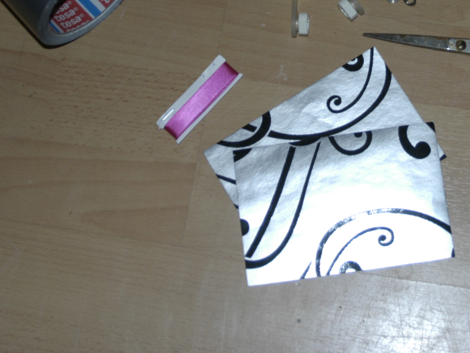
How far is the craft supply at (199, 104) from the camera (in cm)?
88.1
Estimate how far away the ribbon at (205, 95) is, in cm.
88.0
